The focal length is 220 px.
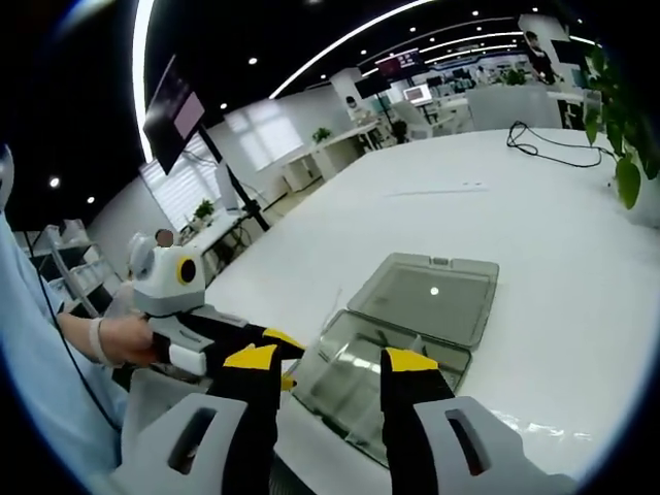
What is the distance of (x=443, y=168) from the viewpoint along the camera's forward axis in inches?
21.41

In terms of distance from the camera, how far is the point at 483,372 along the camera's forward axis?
148 millimetres

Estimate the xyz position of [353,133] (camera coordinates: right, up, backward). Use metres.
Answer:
(0.373, 1.979, -3.255)

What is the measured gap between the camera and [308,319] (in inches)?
13.20

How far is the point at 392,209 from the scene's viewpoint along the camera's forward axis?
49.3cm

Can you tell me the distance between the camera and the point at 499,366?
0.141 metres

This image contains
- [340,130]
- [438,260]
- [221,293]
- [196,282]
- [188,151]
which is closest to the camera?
[196,282]

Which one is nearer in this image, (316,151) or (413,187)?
(413,187)

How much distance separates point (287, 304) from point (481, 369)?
0.333m

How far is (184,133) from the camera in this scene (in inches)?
25.70

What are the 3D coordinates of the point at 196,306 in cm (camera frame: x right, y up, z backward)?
(-14.1, -5.8, -19.3)

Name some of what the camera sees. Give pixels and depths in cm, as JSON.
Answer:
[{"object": "box", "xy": [413, 330], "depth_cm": 18.9}]

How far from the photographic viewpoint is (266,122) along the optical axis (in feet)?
14.570

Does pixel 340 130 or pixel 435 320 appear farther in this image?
pixel 340 130

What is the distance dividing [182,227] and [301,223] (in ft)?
14.704

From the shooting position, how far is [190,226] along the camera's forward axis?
298.6cm

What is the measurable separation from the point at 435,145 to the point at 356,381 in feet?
2.939

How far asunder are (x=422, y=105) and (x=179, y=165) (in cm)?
469.6
